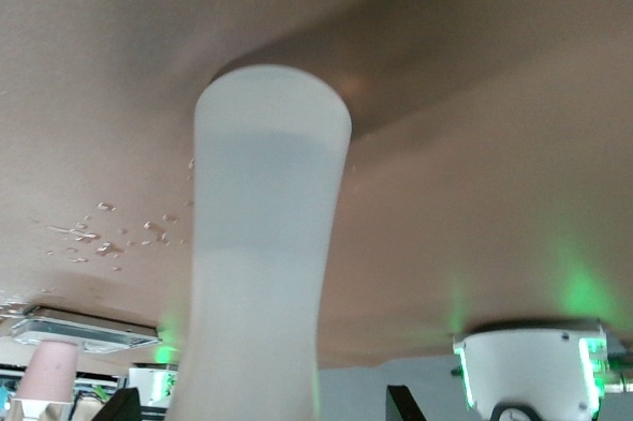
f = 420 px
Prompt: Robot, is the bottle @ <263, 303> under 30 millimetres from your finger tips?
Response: no

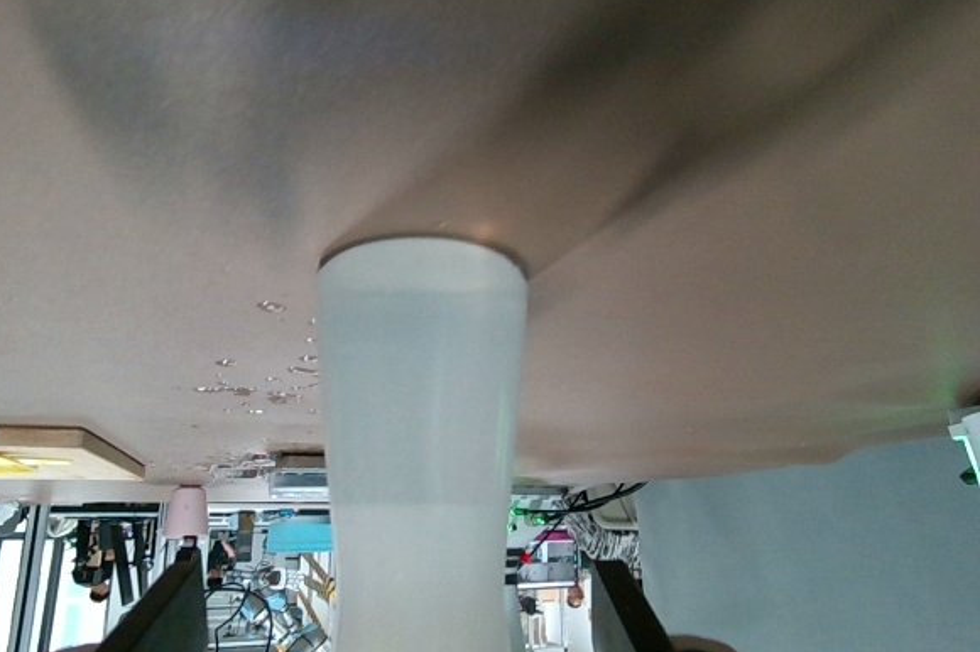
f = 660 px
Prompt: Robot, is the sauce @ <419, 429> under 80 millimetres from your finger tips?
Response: yes

